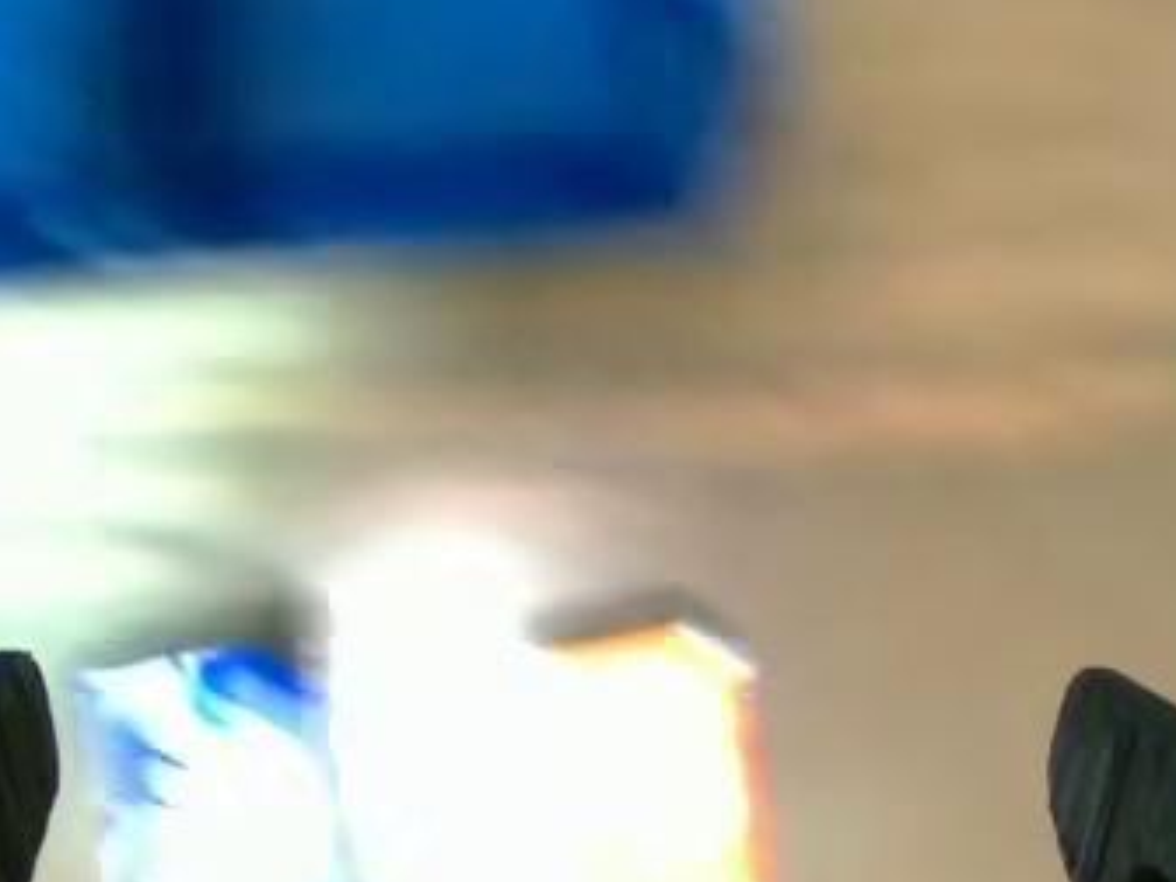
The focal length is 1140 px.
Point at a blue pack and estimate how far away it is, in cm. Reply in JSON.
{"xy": [211, 778], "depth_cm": 23.3}
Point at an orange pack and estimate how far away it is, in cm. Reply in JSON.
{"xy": [638, 771], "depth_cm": 24.6}
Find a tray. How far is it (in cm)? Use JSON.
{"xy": [134, 1], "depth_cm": 23.0}
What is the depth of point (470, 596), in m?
0.24
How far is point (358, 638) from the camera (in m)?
0.24
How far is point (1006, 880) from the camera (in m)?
0.26
